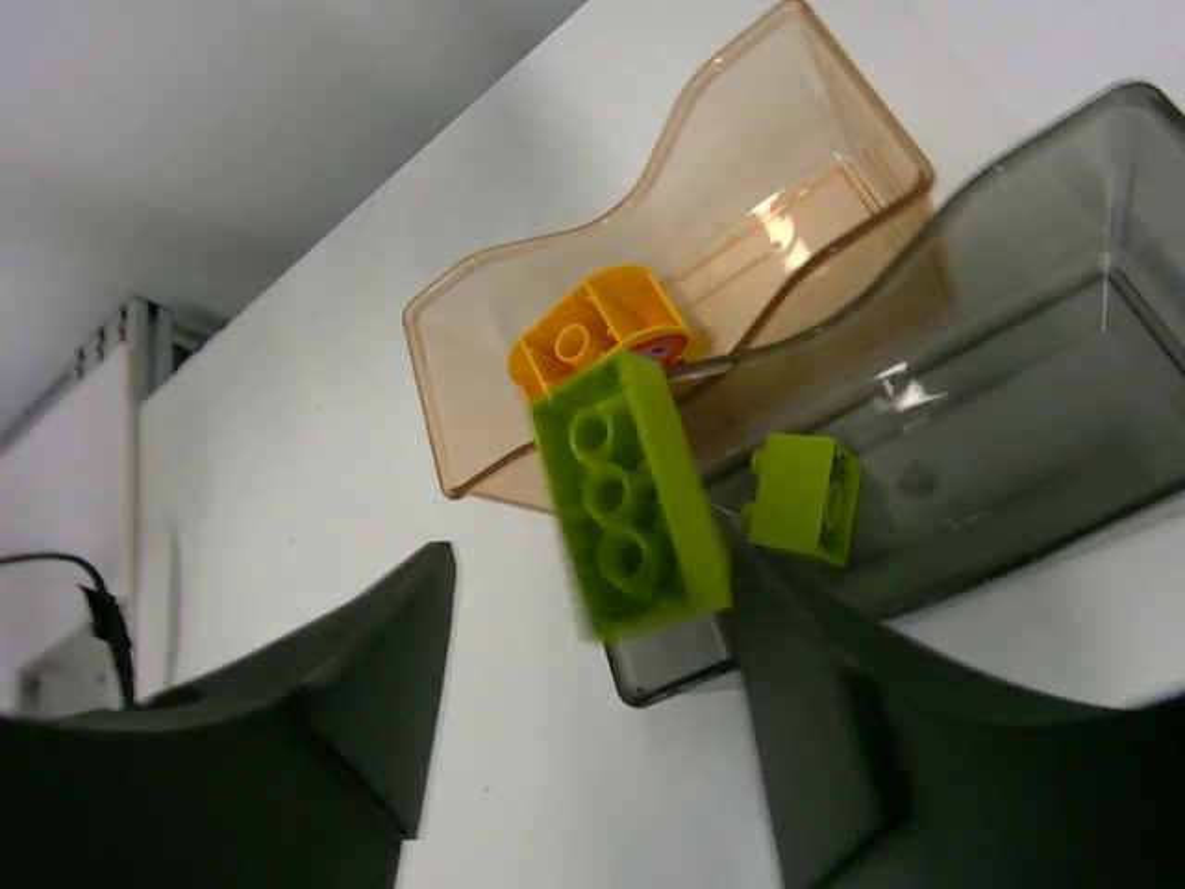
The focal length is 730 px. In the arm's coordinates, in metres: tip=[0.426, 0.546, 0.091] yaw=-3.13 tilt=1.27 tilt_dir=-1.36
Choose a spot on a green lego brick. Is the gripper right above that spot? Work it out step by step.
Green lego brick: at (800, 513)
Going straight down, the gripper lands at: (759, 614)
Offset right in the picture ≈ 0.025 m
Offset up in the picture ≈ 0.021 m
Picture right, in the arm's axes = (cos(yaw), sin(yaw)) = (cos(-3.13), sin(-3.13)) = (-1.000, -0.012)
Picture up, in the arm's axes = (-sin(yaw), cos(yaw)) = (0.012, -1.000)
Move = offset right × picture right + offset up × picture up = 0.025 × (-1.000, -0.012) + 0.021 × (0.012, -1.000) = (-0.025, -0.021) m
Target = tip + move = (0.426, 0.546) + (-0.025, -0.021) = (0.401, 0.525) m
Length of the move = √((-0.025)² + (-0.021)²) = 0.033 m
Lined up (within 0.02 m)? 0.033 ≥ 0.02, so no
